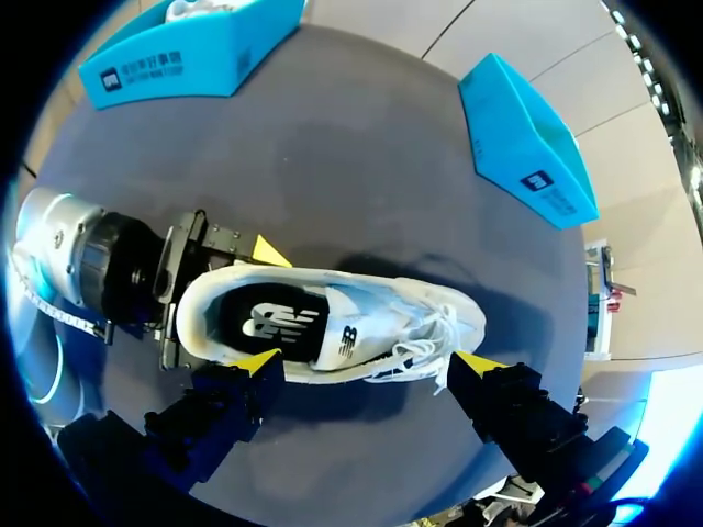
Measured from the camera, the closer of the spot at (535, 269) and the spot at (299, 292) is the spot at (299, 292).
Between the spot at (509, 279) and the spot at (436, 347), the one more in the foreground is the spot at (436, 347).
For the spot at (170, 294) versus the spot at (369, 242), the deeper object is the spot at (369, 242).
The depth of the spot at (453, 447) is 26.0 cm.
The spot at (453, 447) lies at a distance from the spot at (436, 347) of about 24.4 cm.
